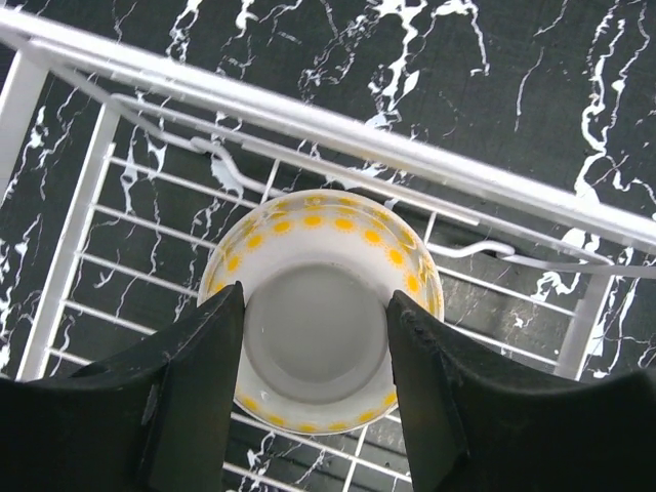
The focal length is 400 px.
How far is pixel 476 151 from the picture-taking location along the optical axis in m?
0.245

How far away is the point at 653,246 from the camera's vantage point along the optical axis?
0.139 meters

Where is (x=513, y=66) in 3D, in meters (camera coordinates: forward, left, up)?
(0.245, -0.119, 0.112)

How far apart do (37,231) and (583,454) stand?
300mm

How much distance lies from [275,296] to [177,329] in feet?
0.171

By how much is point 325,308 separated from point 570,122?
203mm

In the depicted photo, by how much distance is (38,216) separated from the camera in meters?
0.255

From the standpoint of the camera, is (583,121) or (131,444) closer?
(131,444)

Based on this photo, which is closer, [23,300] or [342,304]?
[342,304]

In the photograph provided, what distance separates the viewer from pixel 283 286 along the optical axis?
150mm

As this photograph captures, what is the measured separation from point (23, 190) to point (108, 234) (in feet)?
0.210

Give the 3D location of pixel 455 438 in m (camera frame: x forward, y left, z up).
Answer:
(0.072, -0.024, -0.034)

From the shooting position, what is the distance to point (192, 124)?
209 millimetres

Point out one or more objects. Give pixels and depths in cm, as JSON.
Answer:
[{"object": "rack bars", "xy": [410, 154], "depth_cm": 10.5}]

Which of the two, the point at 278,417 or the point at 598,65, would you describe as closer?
the point at 278,417

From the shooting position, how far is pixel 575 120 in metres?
0.242

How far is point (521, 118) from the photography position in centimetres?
24.4

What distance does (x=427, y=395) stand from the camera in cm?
9.0
